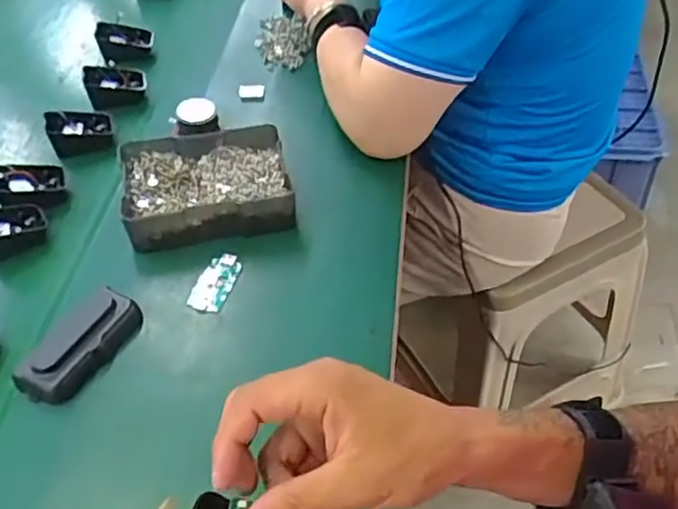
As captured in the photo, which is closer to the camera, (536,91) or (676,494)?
(676,494)

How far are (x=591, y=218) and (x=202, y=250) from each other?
0.680 meters

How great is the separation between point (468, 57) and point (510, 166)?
0.566 feet

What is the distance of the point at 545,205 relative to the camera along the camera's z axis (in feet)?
2.678

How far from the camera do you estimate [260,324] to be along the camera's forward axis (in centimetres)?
59.8

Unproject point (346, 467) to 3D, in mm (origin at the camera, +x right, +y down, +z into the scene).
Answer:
(3, 99, 302)

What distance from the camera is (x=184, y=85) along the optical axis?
38.76 inches

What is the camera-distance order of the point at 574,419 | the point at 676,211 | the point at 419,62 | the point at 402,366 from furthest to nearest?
the point at 676,211 → the point at 402,366 → the point at 419,62 → the point at 574,419

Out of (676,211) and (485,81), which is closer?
(485,81)

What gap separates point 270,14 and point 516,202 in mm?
440

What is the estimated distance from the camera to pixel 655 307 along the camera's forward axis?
4.650ft

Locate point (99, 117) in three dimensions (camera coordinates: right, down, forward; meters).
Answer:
(-0.271, -0.155, 0.769)

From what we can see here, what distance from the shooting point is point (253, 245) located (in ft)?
2.119

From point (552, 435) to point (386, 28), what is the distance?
18.10 inches

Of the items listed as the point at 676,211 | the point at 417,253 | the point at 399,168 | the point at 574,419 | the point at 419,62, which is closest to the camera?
the point at 574,419

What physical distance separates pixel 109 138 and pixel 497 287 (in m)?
0.526

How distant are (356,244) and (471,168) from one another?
22.0 centimetres

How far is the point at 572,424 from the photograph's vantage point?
36.3cm

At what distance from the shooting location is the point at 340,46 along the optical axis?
71.3 cm

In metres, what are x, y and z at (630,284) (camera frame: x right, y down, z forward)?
(0.476, 0.049, 1.048)

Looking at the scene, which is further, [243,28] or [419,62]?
[243,28]

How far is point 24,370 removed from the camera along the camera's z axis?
20.68 inches

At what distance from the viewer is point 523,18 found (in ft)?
2.118
